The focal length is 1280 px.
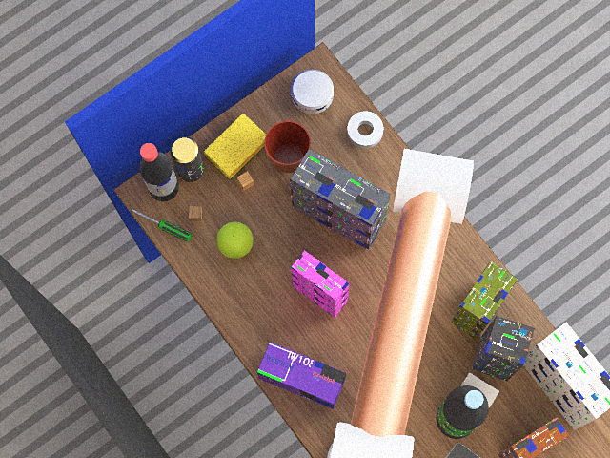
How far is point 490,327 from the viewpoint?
2.291m

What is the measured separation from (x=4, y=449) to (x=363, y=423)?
162.4 cm

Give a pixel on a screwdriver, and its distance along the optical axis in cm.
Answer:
(169, 228), 248.9 cm

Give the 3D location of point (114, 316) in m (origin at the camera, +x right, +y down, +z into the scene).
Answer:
(-0.485, 0.222, 3.252)

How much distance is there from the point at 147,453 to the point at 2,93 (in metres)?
1.297

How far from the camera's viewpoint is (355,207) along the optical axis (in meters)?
2.311

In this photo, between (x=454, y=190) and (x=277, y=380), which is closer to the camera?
(x=454, y=190)

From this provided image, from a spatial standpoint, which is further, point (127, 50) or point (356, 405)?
point (127, 50)

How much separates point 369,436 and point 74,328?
1.471 m

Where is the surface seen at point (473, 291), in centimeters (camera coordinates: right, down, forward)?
(30.3, 11.2, 229.3)

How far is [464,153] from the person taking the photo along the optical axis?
334.8cm

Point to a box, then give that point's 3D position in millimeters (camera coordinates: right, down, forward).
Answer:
(338, 199), at (61, -53, 2315)

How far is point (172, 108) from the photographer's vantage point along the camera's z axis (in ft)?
8.184

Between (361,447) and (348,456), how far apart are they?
22 mm

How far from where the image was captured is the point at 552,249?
328.0 centimetres

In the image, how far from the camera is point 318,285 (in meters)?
2.299

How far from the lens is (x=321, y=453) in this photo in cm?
239.4

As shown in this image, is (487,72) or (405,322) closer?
(405,322)

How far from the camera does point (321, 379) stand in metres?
2.340
